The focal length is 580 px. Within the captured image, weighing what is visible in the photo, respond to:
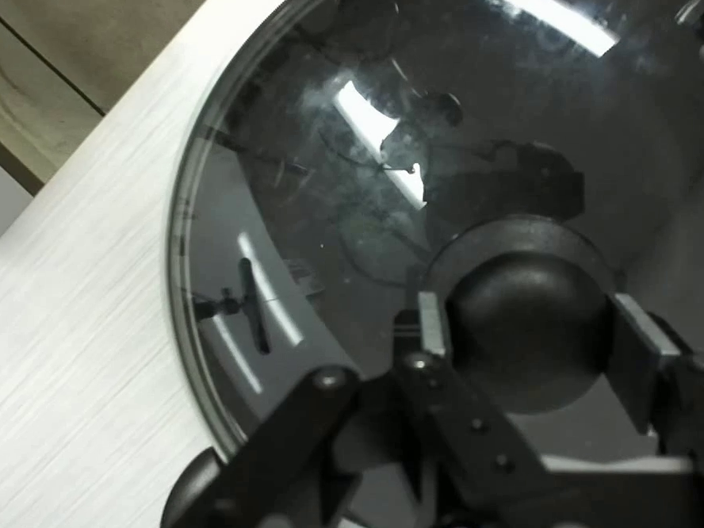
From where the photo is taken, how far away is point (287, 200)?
0.230m

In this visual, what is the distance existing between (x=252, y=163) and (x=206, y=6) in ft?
0.398

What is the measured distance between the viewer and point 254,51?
21.8 cm

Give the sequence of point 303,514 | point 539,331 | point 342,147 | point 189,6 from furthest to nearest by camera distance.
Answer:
point 189,6 → point 342,147 → point 539,331 → point 303,514

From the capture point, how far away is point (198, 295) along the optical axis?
0.239 meters

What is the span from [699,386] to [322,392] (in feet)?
0.249

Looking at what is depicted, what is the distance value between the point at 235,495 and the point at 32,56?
4.597 feet

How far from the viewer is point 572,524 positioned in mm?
72

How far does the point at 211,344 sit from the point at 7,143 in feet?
4.197

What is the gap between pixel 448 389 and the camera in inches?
4.43

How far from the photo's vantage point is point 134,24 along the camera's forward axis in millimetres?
1218

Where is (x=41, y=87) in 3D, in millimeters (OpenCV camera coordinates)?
(-629, -361, 1269)

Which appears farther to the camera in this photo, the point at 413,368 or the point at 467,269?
the point at 467,269

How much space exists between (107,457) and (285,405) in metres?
0.296

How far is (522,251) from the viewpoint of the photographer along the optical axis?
0.157 metres

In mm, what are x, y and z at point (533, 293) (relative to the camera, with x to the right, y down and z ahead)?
(48, 8, 151)

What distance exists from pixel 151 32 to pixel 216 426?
45.78 inches

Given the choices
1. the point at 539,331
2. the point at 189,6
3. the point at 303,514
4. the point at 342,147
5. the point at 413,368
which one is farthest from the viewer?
the point at 189,6

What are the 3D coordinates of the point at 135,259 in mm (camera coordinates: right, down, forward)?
(-117, -2, 334)

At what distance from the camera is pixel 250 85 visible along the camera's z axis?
22.2cm

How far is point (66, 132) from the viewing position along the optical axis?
1.275 meters

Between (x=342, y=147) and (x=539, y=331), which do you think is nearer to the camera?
(x=539, y=331)

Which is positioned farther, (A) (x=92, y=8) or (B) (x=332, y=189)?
(A) (x=92, y=8)
